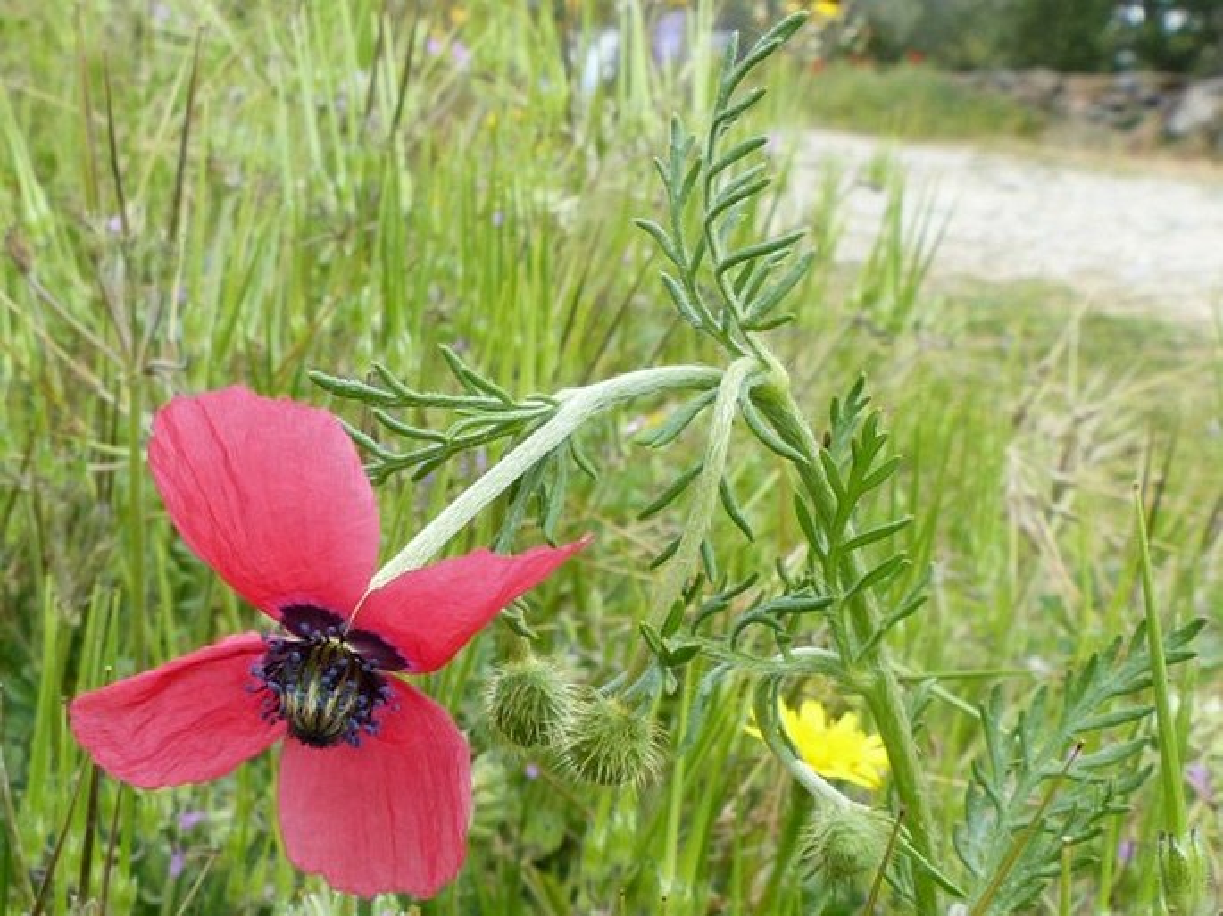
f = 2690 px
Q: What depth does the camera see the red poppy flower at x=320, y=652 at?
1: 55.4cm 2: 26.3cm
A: 2
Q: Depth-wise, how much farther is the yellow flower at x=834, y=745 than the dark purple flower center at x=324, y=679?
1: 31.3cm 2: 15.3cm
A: 2
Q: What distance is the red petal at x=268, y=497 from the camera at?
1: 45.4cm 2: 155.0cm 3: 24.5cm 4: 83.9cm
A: 3
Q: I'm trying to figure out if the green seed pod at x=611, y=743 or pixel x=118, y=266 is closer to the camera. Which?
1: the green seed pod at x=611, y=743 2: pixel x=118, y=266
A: 1
